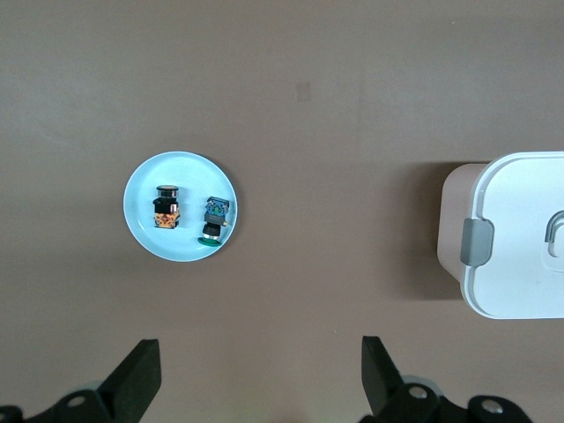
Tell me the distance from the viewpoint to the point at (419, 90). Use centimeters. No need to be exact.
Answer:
56 cm
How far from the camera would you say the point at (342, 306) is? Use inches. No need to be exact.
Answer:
25 in
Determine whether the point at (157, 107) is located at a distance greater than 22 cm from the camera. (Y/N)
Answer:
Y
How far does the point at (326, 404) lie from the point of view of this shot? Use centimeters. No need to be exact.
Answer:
68 cm
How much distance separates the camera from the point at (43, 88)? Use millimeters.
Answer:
530 mm
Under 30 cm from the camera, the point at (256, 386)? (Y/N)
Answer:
N
